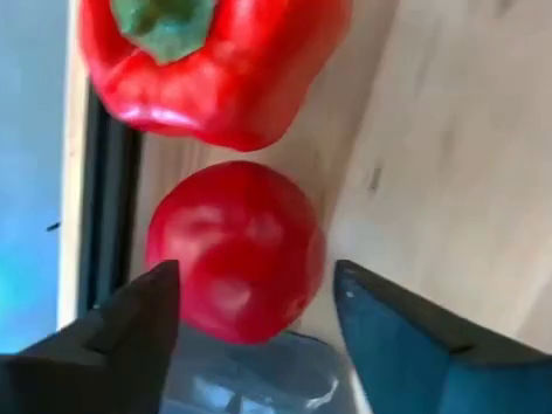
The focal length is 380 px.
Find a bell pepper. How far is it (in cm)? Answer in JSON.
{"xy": [205, 66], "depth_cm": 9.3}
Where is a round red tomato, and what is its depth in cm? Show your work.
Position in the image: (233, 226)
Edge pixels: (191, 175), (288, 325)
Apparent span = √((288 - 191)² + (325 - 175)²) = 179 px
True span ≈ 6.2 cm
Distance from the camera = focal length · true span / apparent span = 380 · 6.2 / 179 = 13.2 cm
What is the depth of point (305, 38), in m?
0.094
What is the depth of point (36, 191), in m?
1.277
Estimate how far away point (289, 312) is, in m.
0.128
